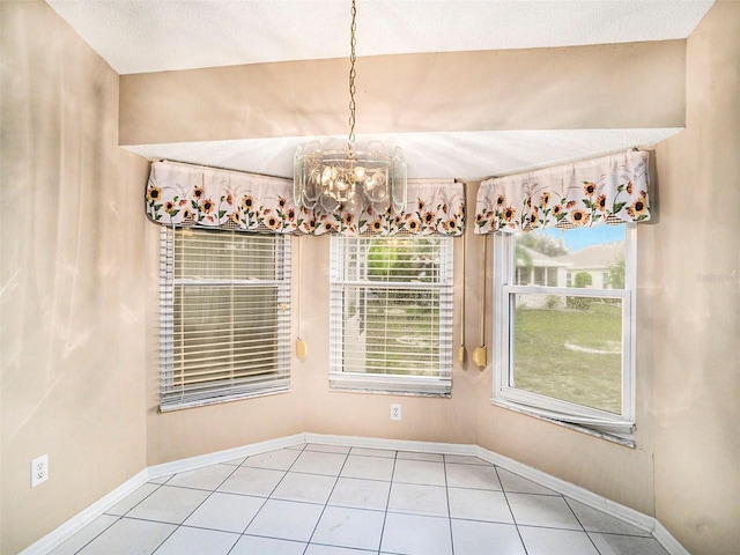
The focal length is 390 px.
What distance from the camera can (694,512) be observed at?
5.48ft

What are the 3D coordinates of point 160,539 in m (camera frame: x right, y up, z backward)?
(-1.00, -1.24, -1.84)

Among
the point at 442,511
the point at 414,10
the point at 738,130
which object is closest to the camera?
the point at 738,130

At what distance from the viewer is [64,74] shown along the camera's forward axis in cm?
184

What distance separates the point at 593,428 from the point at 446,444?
0.97 m

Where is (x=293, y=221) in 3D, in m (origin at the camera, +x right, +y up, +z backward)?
(-0.53, 0.39, -2.69)

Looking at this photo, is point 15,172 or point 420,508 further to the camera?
point 420,508

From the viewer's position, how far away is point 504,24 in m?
1.79

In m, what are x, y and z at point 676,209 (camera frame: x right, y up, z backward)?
(1.44, 0.32, -1.81)

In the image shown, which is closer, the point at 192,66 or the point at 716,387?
the point at 716,387

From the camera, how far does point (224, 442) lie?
2.62 metres

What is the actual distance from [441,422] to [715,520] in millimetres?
1497

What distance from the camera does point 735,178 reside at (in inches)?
58.1

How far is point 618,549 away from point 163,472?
2525 millimetres

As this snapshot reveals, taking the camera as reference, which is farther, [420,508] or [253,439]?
[253,439]

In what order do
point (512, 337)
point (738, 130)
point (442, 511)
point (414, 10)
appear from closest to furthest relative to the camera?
point (738, 130) → point (414, 10) → point (442, 511) → point (512, 337)

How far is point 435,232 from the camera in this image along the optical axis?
2.68 metres

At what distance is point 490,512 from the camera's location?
206 centimetres

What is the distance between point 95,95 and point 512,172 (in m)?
2.40

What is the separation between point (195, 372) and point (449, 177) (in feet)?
7.02

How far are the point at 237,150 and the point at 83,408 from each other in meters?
1.59

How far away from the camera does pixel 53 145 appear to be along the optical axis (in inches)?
70.4

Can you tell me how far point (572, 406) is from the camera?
7.56 ft
